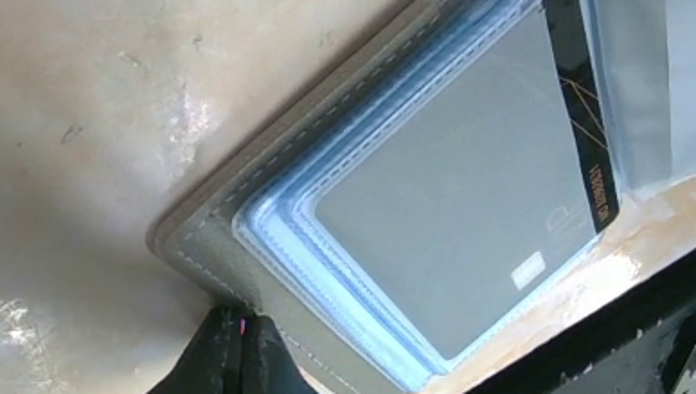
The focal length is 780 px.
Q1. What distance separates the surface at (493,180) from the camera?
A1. roughly 151 mm

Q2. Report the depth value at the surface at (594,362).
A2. roughly 295 mm

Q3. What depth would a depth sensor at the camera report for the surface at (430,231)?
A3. roughly 149 mm

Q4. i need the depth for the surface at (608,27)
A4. roughly 142 mm

